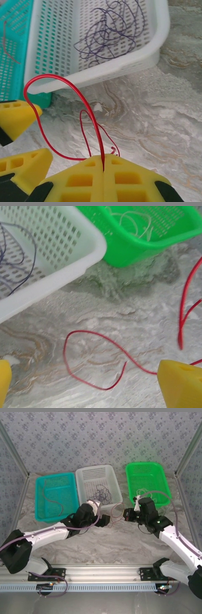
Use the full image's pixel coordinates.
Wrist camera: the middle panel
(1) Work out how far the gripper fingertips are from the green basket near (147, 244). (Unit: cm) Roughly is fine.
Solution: 23
